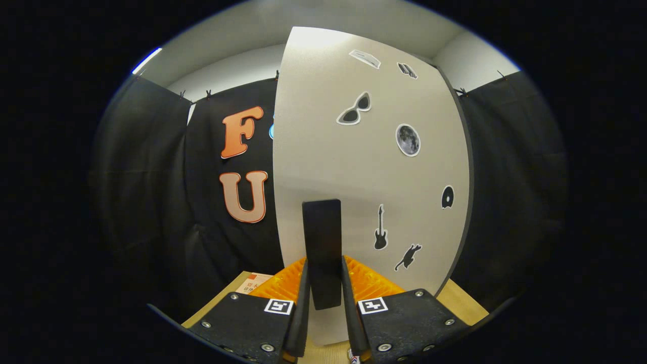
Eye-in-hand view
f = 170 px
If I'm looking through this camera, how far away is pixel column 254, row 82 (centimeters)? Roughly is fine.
77 cm
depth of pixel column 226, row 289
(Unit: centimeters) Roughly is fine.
50 cm
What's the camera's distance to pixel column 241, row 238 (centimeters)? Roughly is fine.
78 cm
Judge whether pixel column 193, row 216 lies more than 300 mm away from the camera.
Yes
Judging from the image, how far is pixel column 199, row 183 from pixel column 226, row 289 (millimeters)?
689 mm
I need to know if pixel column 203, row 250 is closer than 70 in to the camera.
Yes
